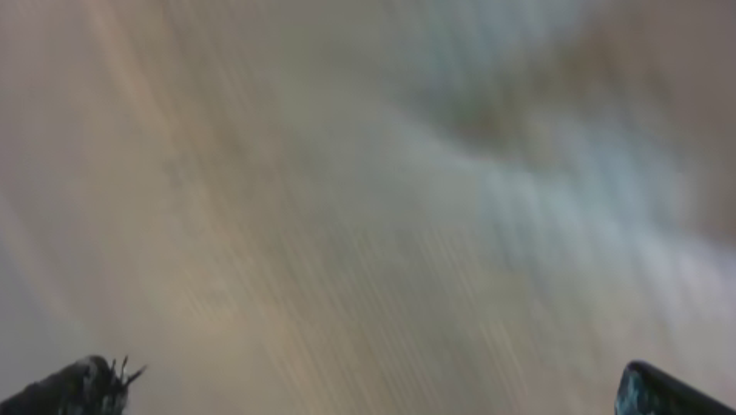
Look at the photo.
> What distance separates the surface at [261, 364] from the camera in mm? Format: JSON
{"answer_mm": 296}
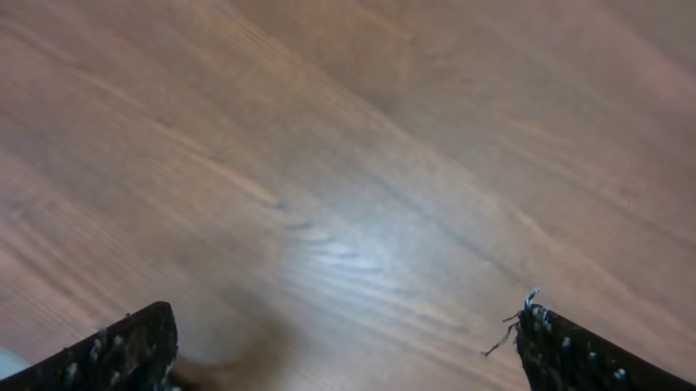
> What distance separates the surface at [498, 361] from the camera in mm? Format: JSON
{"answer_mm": 408}
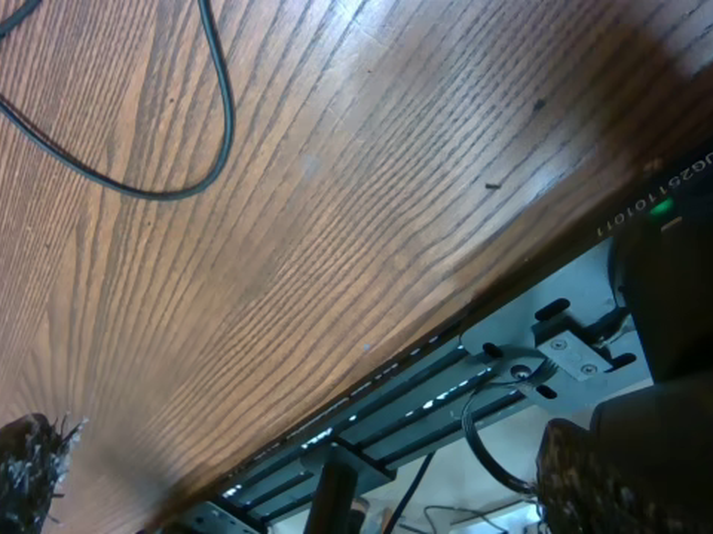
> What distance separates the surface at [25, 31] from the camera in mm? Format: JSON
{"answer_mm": 222}
